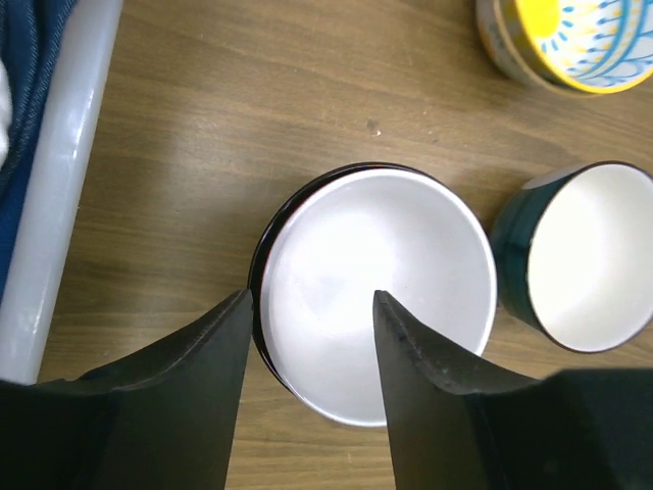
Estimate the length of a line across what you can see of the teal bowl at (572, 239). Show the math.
Actual size ≈ 10.5 cm
Edge pixels: (571, 168), (571, 349)
Size in the image = 349 − 168 = 181 px
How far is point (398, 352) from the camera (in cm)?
10.1
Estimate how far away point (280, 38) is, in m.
0.23
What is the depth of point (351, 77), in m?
0.24
